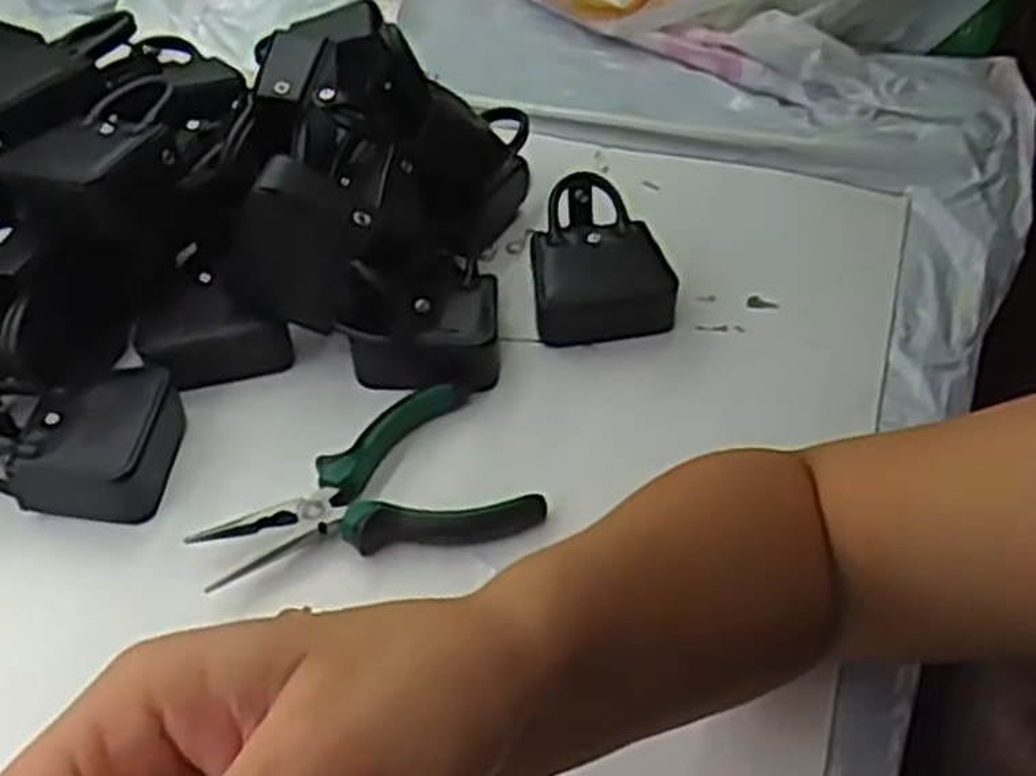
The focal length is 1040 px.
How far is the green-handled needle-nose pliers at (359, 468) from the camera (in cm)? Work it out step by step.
Edge pixels: (210, 583), (543, 521)
True span parallel to the image plane ≈ 15.9 cm
Span in pixels = sqrt((543 - 210)^2 + (583 - 521)^2) = 339 px
Depth = focal length * true span / span in pixels = 1040 * 15.9 / 339 = 48.8 cm
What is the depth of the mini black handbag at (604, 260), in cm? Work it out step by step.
Edge pixels: (590, 172), (590, 344)
True span parallel to the image plane ≈ 9.9 cm
Span in pixels = 344 - 172 = 172 px
Depth = focal length * true span / span in pixels = 1040 * 9.9 / 172 = 59.9 cm
